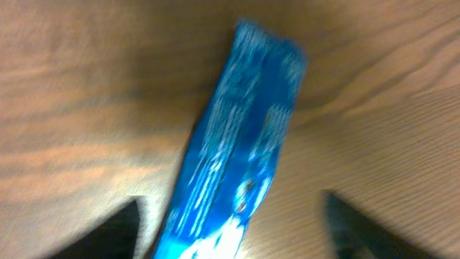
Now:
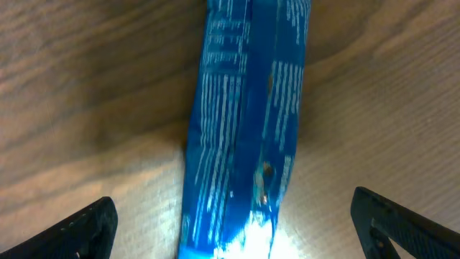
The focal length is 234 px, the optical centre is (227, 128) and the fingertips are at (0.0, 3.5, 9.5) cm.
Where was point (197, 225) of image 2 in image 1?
[183, 219]
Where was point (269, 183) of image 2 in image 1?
[249, 194]
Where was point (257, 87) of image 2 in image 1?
[256, 122]
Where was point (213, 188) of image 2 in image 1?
[203, 190]
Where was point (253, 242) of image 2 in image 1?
[226, 240]
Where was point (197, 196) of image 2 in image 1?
[188, 195]
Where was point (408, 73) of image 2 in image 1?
[364, 135]
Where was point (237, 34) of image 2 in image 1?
[250, 79]
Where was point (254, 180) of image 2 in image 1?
[237, 190]
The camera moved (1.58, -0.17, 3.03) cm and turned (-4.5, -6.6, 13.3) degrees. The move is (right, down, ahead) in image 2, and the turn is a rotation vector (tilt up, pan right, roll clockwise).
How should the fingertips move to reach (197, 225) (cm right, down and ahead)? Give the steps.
Same point in image 1: (183, 219)
Lens distortion: small
With the camera's turn undone = (183, 219) rotated by (4.5, 6.6, -13.3) degrees = (230, 202)
Disparity in x = 230 - 197 = 33 px
Pixels from centre = 230 - 227 = 3 px
Depth = (focal length × move right - pixels from centre × move ahead) / disparity = (234 × 1.58 - 3 × 3.03) / 33 = (369.72 - 9.09) / 33 = 360.63 / 33 = 10.9 cm
Right of the camera = (x - centre x) × depth / focal length = (197 - 227) × 10.9 / 234 = -1.4 cm
Down from the camera = (y - centre y) × depth / focal length = (225 - 128) × 10.9 / 234 = 4.5 cm
From the fingertips = (right, down, depth) - fingertips = (-1.4, 4.5, 10.9) - (0.0, 3.5, 9.5) = (-1.4, 1.0, 1.4) cm
Between the fingers? maybe
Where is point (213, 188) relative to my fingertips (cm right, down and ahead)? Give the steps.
Same point in image 1: (203, 190)
Lens distortion: small
With the camera's turn undone = (203, 190) rotated by (4.5, 6.6, -13.3) degrees = (242, 171)
Disparity in x = 242 - 213 = 29 px
Pixels from centre = 242 - 227 = 15 px
Depth = (focal length × move right - pixels from centre × move ahead) / disparity = (234 × 1.58 - 15 × 3.03) / 29 = (369.72 - 45.45) / 29 = 324.27 / 29 = 11.2 cm
Right of the camera = (x - centre x) × depth / focal length = (213 - 227) × 11.2 / 234 = -0.7 cm
Down from the camera = (y - centre y) × depth / focal length = (188 - 128) × 11.2 / 234 = 2.9 cm
From the fingertips = (right, down, depth) - fingertips = (-0.7, 2.9, 11.2) - (0.0, 3.5, 9.5) = (-0.7, -0.6, 1.7) cm
Between the fingers? no
